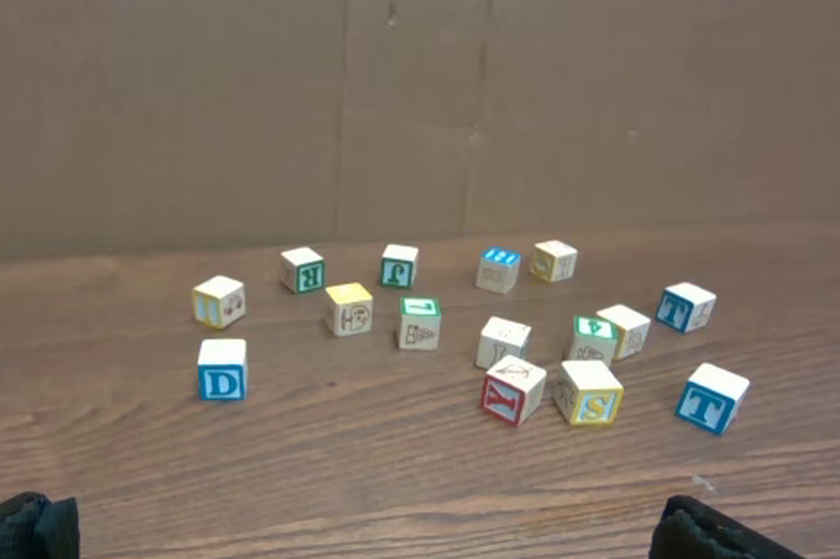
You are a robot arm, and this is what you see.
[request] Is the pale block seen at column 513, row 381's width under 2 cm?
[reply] Nope.
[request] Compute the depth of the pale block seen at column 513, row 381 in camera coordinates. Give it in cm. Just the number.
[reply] 36.8
